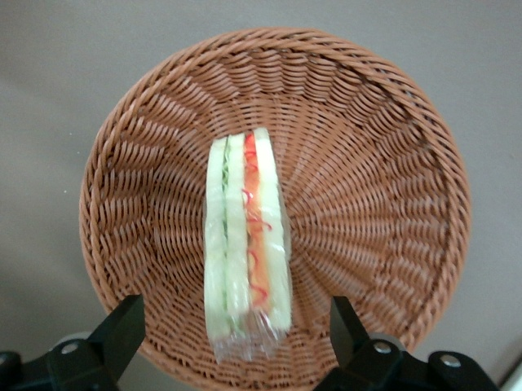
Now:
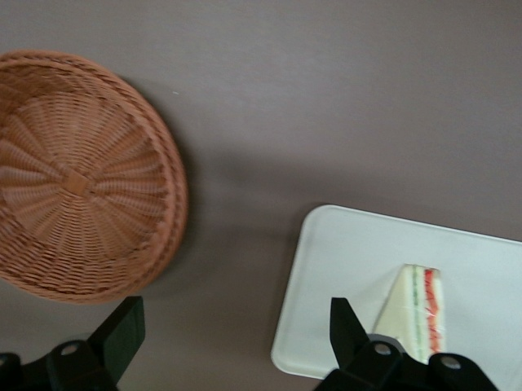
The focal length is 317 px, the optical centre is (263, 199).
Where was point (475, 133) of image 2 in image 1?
out of view
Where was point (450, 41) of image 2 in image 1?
out of view
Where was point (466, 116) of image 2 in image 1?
out of view
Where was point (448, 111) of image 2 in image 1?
out of view
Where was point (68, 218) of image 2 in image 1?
hidden
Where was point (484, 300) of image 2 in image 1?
out of view
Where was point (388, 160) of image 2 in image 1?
out of view
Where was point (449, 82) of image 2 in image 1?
out of view
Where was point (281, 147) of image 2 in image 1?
out of view
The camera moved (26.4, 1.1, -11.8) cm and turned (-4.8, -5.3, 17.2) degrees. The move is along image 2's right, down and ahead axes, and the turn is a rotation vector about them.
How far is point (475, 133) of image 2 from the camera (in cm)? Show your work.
In image 1: out of view, so can't triangulate
Depth ≈ 37.6 cm
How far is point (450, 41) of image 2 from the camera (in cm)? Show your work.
In image 1: out of view, so can't triangulate
Depth ≈ 35.0 cm
